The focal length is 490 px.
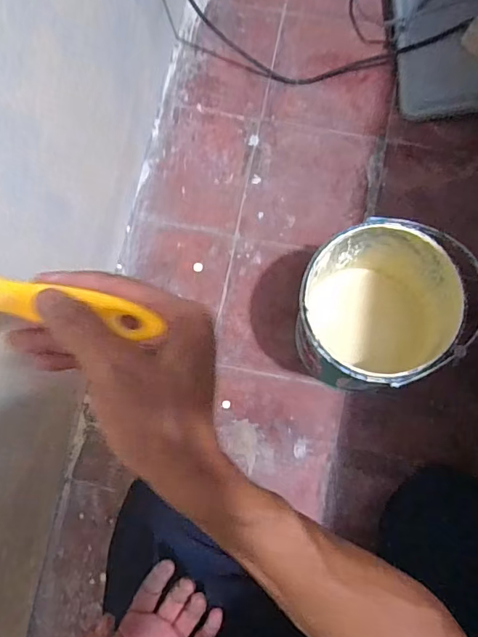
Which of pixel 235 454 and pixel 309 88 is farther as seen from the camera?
pixel 309 88

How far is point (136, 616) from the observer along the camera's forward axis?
434 mm

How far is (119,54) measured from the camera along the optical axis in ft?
2.12

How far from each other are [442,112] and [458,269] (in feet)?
1.16

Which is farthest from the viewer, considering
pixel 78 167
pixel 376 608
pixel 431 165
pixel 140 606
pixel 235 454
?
pixel 431 165

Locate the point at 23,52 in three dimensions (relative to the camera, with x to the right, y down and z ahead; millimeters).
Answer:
(-192, -237, 469)

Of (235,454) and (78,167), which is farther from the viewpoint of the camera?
(235,454)

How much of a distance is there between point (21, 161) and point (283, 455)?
0.48m

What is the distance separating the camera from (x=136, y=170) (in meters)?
0.78

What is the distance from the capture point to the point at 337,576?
0.26 metres

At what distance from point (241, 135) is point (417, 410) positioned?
0.50m

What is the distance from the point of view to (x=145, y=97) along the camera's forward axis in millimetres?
761

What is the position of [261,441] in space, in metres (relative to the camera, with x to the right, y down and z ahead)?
(0.033, 0.179, 0.684)

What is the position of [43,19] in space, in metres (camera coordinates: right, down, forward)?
(-0.181, -0.277, 0.489)

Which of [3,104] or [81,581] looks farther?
[81,581]

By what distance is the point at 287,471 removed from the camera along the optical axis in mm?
672

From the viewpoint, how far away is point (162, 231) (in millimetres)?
763

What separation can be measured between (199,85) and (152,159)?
14.6 centimetres

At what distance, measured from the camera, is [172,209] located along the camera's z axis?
770 millimetres

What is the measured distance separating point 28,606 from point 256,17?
3.103 ft

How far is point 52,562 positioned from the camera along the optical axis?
663 millimetres

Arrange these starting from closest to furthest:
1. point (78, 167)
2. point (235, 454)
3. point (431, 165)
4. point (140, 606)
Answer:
point (140, 606)
point (78, 167)
point (235, 454)
point (431, 165)

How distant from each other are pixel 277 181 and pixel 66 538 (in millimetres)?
608
